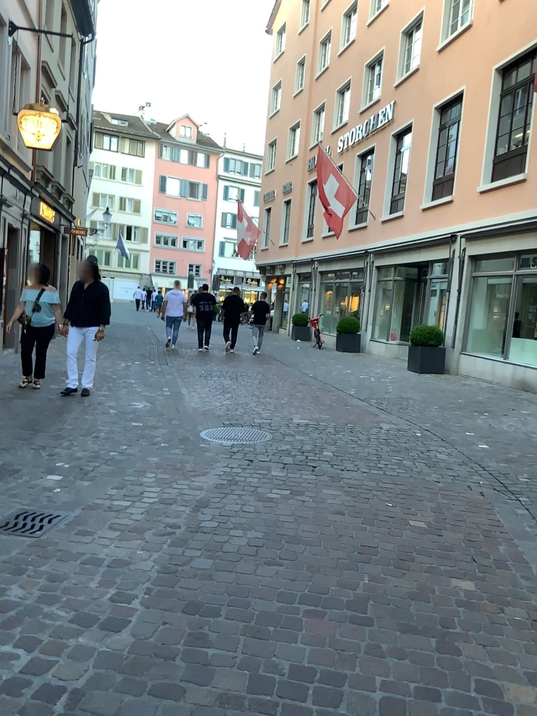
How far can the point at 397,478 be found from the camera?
4.61m

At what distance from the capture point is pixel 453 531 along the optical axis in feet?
11.8

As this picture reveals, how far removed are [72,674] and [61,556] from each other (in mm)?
907

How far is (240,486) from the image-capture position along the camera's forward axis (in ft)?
13.4

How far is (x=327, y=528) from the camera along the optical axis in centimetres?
343

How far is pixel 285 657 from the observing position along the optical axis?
213 centimetres

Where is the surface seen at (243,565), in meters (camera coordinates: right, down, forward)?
(-0.12, 1.03, 2.86)

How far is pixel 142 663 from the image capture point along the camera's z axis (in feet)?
6.69

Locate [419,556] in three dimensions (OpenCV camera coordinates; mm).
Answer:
(802, 1089, 3150)

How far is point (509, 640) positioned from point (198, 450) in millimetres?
2995

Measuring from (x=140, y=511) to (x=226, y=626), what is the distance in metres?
1.31

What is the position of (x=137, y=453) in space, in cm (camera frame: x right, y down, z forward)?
(-103, 81, 471)

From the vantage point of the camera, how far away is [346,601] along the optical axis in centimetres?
258

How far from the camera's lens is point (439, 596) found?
272 cm

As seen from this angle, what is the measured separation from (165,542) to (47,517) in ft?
2.35

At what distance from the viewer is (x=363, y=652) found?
2205mm
